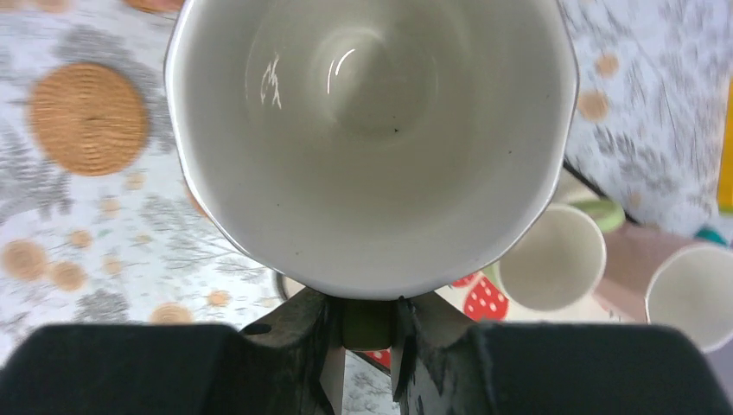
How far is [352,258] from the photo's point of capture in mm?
94

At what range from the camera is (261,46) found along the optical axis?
0.299 ft

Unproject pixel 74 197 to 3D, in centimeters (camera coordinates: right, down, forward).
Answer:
(-27.4, -1.3, 34.3)

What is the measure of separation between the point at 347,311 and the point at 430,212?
0.042 metres

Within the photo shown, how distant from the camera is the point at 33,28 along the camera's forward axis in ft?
1.047

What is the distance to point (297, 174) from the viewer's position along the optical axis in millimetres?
101

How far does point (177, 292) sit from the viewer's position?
36.2 centimetres

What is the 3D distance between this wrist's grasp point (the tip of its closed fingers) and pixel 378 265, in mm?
57

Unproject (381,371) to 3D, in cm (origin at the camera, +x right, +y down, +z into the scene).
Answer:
(1.2, 15.9, 37.1)

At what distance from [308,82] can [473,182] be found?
0.179 ft

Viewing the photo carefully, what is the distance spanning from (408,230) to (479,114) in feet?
0.117

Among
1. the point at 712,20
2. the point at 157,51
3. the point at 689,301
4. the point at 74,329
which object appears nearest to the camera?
the point at 74,329

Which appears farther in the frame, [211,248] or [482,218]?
[211,248]

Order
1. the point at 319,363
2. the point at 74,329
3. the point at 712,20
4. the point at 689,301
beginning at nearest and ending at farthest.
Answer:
the point at 74,329 → the point at 319,363 → the point at 689,301 → the point at 712,20

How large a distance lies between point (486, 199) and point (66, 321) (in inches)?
17.14

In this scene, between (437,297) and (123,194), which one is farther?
(123,194)

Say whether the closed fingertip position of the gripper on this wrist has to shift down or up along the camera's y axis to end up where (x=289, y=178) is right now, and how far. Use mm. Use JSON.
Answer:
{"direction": "up", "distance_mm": 27}

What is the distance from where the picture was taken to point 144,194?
13.61 inches

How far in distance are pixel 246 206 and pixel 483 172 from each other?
0.059 meters

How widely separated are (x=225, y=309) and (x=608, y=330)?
1.252 ft

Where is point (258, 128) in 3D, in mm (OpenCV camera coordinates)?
(-28, -21, 95)

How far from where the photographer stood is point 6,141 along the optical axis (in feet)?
1.089

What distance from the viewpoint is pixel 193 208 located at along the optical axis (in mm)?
350

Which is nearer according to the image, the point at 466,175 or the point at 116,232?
the point at 466,175

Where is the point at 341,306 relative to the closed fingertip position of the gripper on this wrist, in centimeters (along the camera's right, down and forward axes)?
(-0.8, 1.1, -3.4)

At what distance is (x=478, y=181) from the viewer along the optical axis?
0.316 feet

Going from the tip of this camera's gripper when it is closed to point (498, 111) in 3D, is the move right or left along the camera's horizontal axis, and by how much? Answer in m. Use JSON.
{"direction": "right", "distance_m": 0.033}
